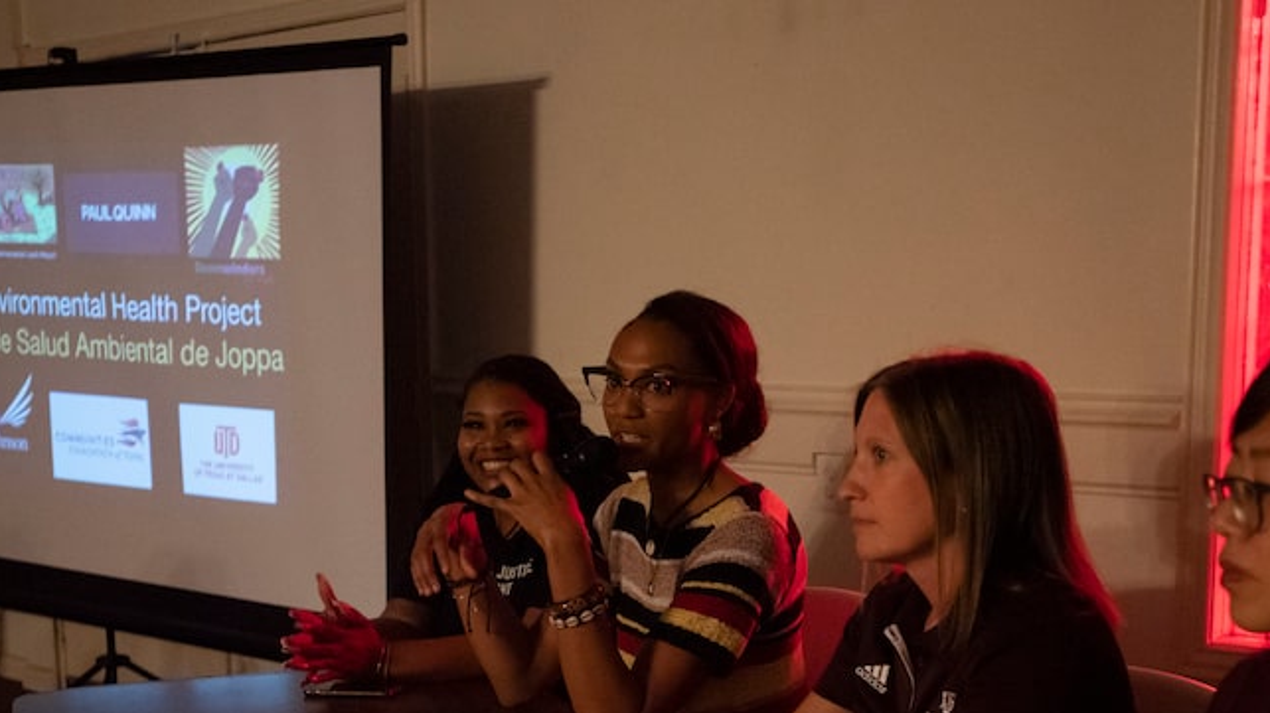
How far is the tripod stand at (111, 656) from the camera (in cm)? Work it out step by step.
Edges: (65, 683), (160, 677)
Actual size ≈ 30.0 cm
Size in pixels = √((160 − 65)² + (683 − 677)²) = 95 px
Focal length ≈ 1540 px
Distance from the camera = focal length × actual size ÷ size in pixels = 1540 × 30.0 ÷ 95 = 486.3 cm
